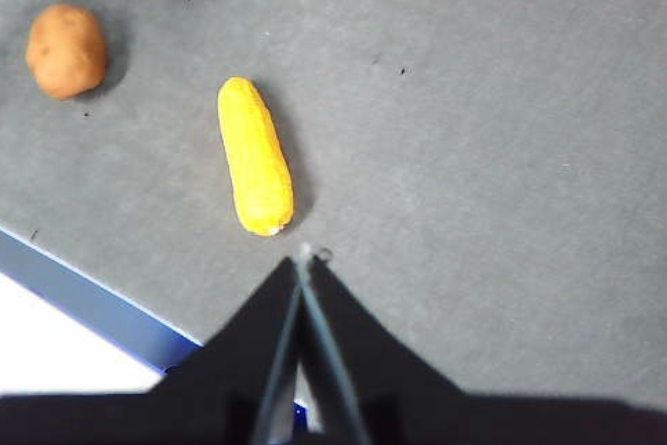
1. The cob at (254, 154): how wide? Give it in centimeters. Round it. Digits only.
4
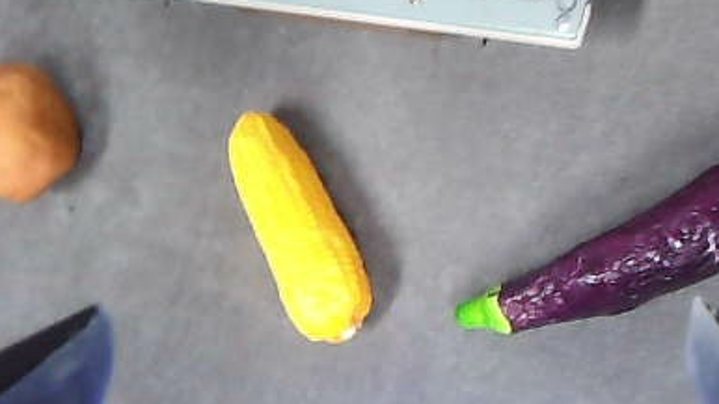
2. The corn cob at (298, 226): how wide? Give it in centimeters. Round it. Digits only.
4
